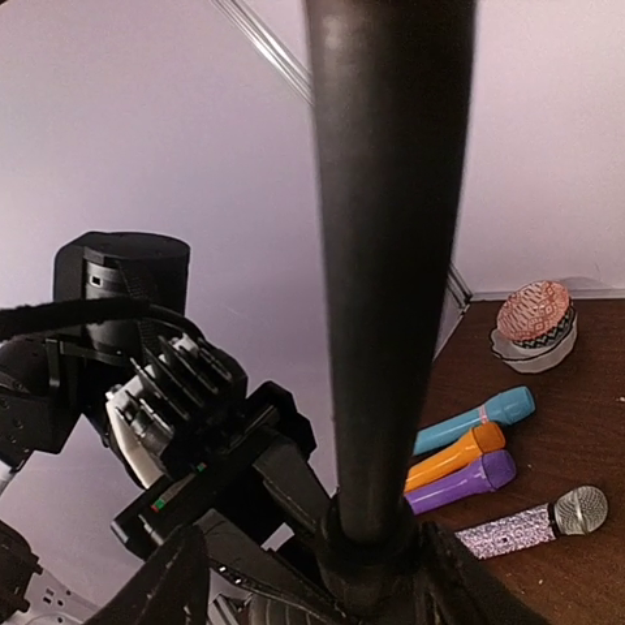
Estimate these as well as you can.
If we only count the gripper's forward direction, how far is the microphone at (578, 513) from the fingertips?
170 mm
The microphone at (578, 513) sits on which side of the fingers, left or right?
right
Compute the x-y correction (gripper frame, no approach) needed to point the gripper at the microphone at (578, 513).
right by 264 mm, down by 230 mm
